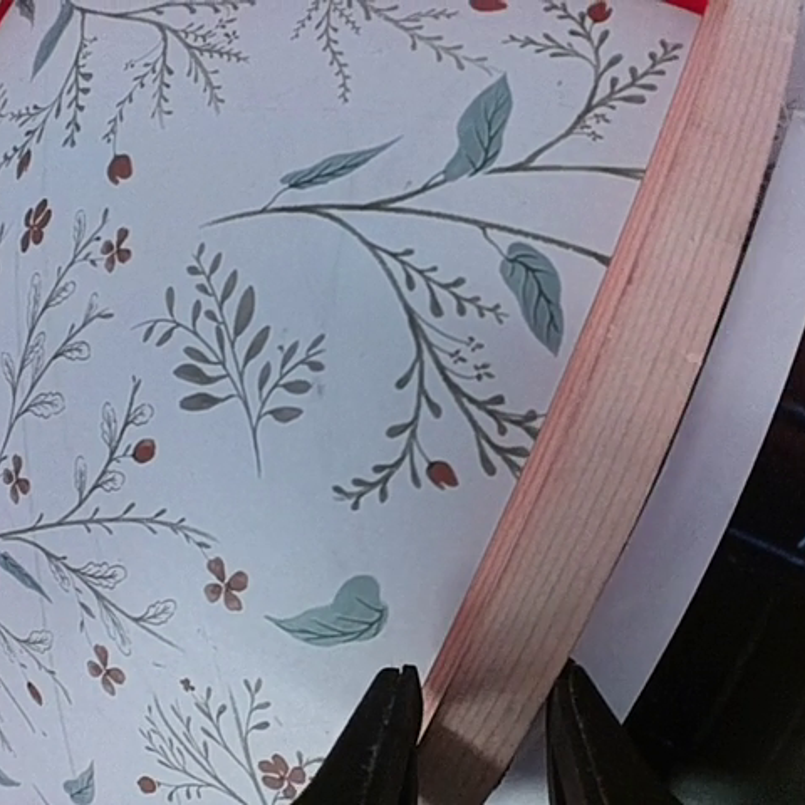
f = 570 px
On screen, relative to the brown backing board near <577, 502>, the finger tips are lower.
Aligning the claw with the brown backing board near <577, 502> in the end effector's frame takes 1 centimetre to the right and 4 centimetres up.
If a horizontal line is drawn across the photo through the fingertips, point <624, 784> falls below it.
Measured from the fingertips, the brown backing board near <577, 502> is 4 centimetres away.
